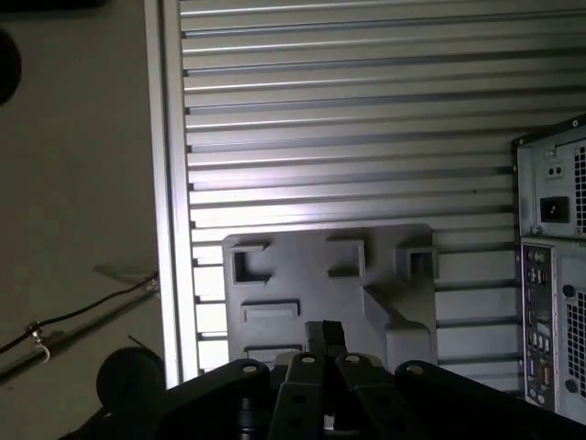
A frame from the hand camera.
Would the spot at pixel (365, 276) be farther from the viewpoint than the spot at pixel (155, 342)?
no
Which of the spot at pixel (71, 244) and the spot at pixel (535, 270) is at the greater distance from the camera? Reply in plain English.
The spot at pixel (71, 244), I'd say.
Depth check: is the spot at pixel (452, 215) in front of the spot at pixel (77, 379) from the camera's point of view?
yes
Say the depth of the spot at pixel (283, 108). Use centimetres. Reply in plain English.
It's about 38 cm away.
